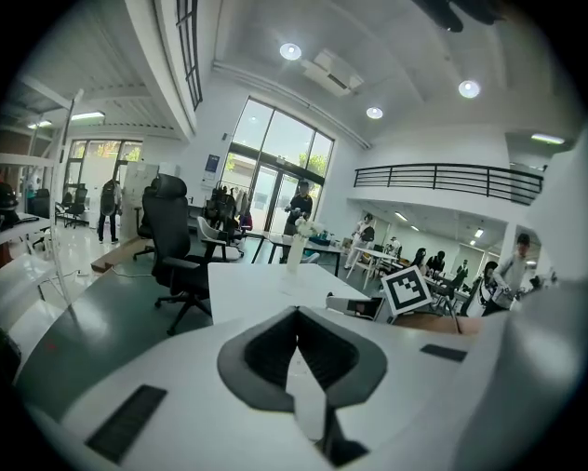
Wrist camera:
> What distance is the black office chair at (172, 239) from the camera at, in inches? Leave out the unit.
32.1
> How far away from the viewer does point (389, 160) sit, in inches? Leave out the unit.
146.9
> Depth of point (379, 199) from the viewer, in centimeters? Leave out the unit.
394.7
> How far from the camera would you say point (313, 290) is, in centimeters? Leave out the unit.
58.1
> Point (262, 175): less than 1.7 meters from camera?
no
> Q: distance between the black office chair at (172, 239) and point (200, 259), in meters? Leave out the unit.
0.360
